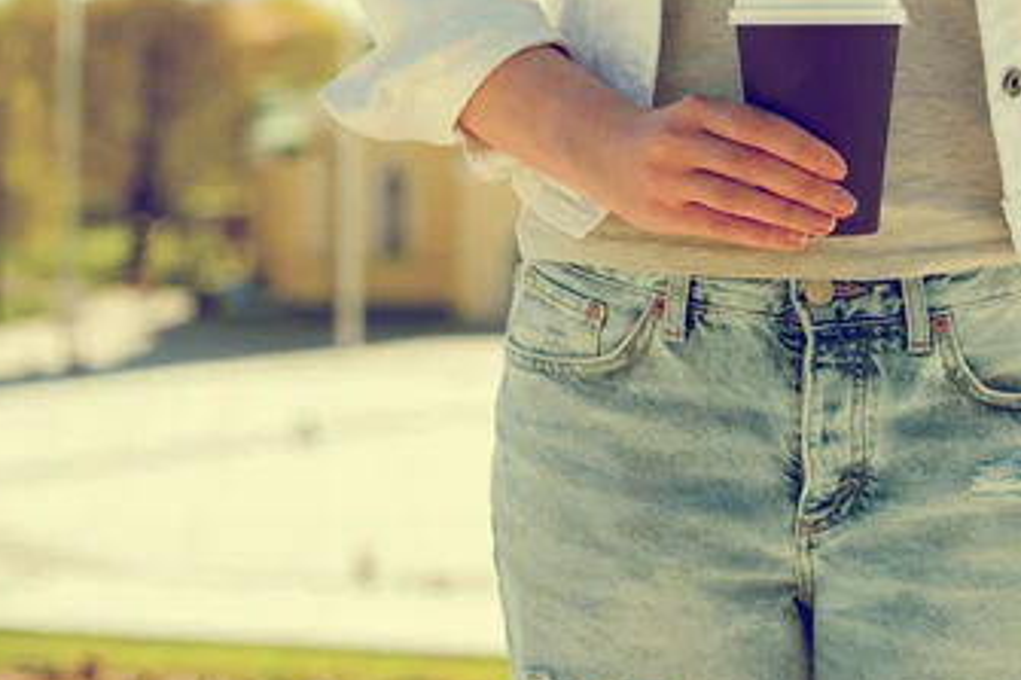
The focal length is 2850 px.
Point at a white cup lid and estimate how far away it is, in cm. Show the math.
Position in the image: (815, 7)
Endpoints: (729, 13), (903, 7)
Size in pixels = sqrt((903 - 729)^2 + (13 - 7)^2) = 174 px
Physical size: about 8.8 cm
Distance = focal length * physical size / size in pixels = 2850 * 8.8 / 174 = 144.1 cm
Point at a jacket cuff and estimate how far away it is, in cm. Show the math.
Position in the image: (434, 74)
Endpoints: (339, 120), (544, 19)
Size in pixels = sqrt((544 - 339)^2 + (120 - 19)^2) = 229 px
Physical size: about 12.6 cm
Distance = focal length * physical size / size in pixels = 2850 * 12.6 / 229 = 156.8 cm
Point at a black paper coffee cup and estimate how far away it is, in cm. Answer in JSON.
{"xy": [827, 74], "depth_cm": 144.9}
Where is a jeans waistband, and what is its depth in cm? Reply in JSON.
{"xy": [833, 294], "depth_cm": 154.1}
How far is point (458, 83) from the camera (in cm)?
156.2
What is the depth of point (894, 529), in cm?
152.8
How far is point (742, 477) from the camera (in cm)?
152.3
